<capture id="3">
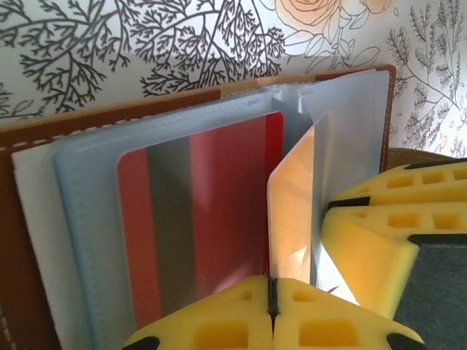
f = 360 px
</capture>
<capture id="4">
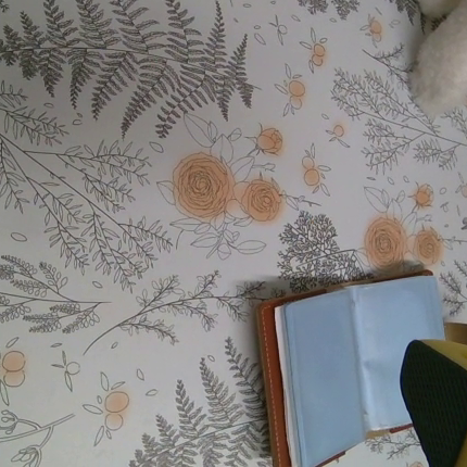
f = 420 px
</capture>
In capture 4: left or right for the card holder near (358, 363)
right
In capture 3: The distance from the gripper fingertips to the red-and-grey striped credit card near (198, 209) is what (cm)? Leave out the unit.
3.0
